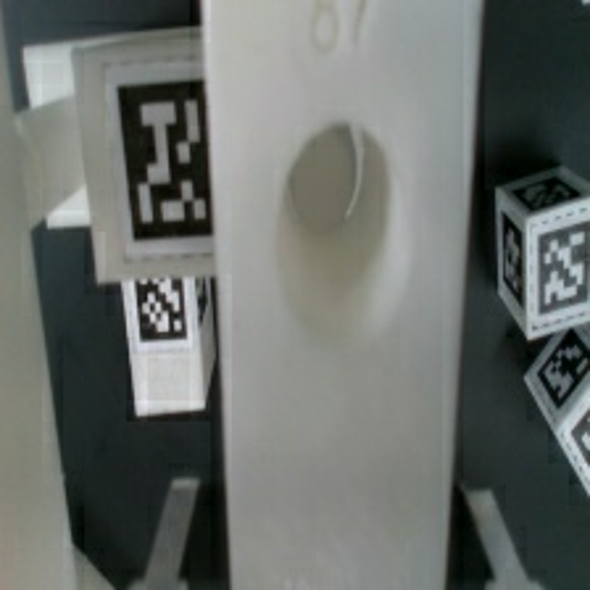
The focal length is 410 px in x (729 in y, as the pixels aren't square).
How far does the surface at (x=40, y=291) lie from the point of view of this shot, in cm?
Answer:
21.1 cm.
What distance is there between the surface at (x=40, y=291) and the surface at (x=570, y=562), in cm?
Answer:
29.6 cm.
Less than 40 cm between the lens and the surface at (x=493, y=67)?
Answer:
Yep.
